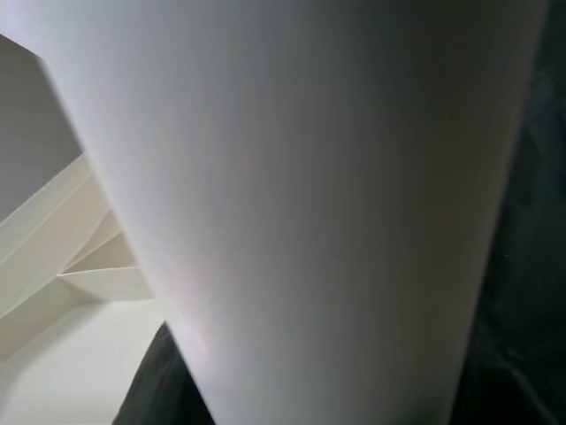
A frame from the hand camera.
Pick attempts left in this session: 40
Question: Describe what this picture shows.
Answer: A blurry, smooth whitish object that narrows toward the bottom fills most of the view, with a cream-coloured structure with angled edges at the left and dark material behind it.

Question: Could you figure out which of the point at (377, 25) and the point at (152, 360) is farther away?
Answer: point at (152, 360)

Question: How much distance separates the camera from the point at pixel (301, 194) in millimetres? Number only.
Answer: 52

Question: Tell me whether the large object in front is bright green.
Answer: No, it is whitish grey.

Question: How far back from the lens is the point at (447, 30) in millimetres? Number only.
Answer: 49

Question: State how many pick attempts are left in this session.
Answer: 40 pick attempts

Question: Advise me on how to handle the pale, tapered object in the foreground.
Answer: Grip it gently around its sides, since it isn't clear how sturdy it is.

